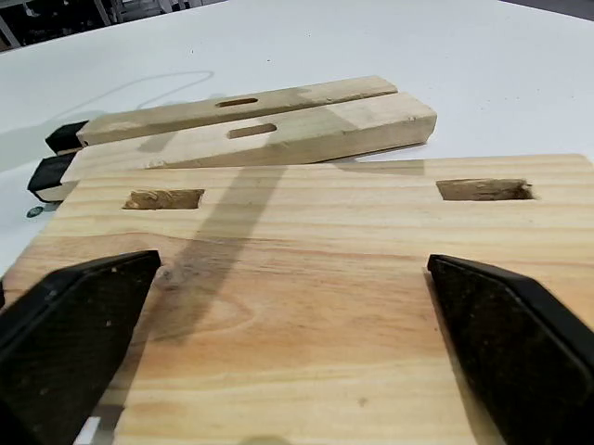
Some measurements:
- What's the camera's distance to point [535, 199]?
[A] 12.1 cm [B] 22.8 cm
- A
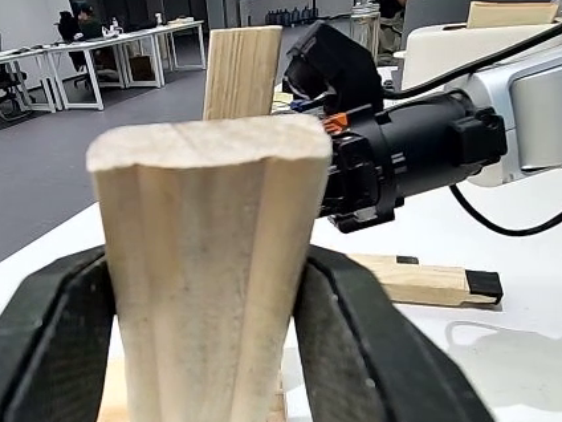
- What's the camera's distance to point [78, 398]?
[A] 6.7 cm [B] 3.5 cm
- A
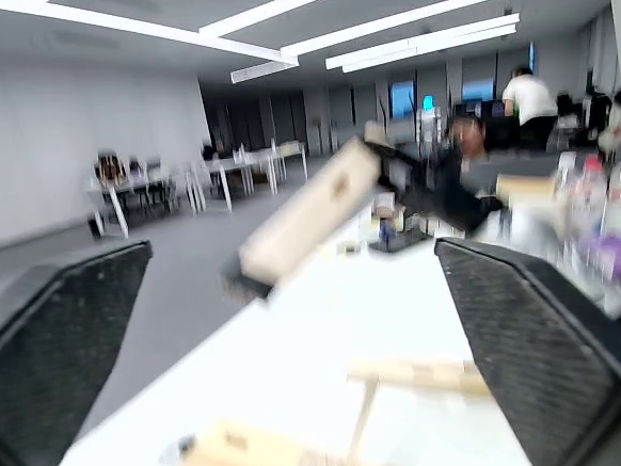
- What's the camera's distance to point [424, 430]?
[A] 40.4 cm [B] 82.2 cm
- A
